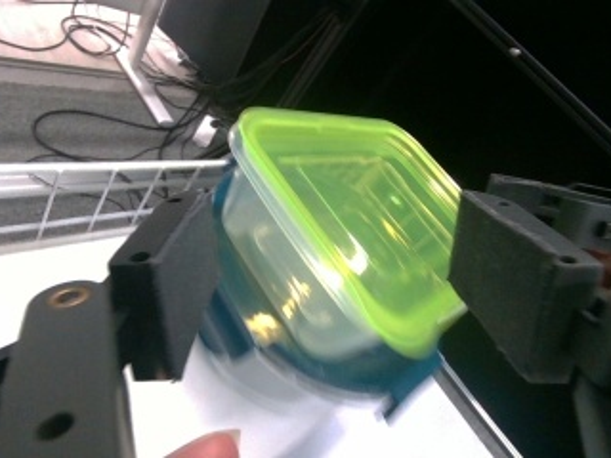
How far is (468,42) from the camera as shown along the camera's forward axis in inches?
48.65

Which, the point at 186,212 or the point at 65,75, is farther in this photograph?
the point at 65,75

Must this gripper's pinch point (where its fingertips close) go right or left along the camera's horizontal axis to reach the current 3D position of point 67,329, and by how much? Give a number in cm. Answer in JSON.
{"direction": "left", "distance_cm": 4.3}

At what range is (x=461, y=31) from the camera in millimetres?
1239

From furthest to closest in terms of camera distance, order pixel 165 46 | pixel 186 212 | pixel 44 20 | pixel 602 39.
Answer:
pixel 165 46, pixel 44 20, pixel 602 39, pixel 186 212

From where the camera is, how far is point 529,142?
1202mm

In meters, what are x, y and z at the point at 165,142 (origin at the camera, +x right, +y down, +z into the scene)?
(-0.572, -0.354, 1.690)

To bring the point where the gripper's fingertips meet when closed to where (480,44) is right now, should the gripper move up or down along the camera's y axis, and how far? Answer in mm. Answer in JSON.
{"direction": "up", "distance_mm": 543}

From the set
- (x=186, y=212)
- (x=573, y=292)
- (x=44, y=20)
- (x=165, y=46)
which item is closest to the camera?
(x=573, y=292)

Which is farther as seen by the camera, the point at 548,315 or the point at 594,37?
the point at 594,37

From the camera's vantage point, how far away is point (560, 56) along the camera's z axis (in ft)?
3.747

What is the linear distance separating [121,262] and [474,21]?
4.582 ft

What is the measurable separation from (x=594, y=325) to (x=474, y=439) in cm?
63.0

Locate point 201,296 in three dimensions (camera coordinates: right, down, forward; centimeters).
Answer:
(-2.5, 1.7, 10.1)

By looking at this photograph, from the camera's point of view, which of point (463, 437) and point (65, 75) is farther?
point (65, 75)

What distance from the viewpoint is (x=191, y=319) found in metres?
0.094

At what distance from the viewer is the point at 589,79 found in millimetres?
1115

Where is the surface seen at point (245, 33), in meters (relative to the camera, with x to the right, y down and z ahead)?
(-0.237, -0.772, 1.630)

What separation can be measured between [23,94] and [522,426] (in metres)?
1.752

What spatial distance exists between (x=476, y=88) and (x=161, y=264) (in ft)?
4.478

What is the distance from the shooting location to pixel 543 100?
116.7 cm

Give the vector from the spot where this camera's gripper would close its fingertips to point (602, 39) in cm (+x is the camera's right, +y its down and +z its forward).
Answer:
(77.6, -49.6, 97.0)

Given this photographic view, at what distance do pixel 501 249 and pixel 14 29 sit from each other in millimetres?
2097

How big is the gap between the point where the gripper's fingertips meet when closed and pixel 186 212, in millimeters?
35

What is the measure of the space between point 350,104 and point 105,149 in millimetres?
886

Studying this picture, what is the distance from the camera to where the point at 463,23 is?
1233 mm

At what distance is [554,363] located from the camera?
0.080 m
